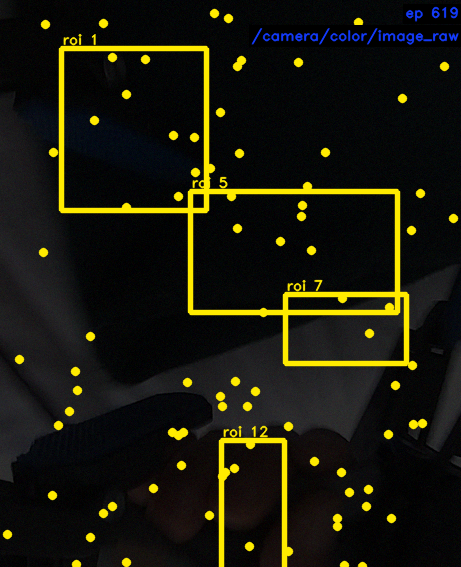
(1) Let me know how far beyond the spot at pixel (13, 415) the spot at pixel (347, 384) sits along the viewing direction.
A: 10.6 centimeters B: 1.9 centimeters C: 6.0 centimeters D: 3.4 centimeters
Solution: D
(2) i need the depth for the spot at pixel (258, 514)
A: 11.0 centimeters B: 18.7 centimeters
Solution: A
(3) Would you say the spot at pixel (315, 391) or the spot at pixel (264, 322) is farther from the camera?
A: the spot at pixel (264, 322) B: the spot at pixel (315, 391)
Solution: B
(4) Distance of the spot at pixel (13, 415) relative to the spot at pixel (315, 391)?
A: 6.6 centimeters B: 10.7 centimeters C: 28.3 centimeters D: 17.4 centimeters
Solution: D
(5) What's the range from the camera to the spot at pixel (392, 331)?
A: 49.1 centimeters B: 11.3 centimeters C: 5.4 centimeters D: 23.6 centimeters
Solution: D
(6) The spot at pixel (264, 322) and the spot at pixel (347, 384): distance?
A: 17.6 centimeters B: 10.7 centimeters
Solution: B
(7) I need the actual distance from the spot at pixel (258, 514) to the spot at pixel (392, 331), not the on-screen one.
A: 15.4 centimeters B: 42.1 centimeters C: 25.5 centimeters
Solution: A
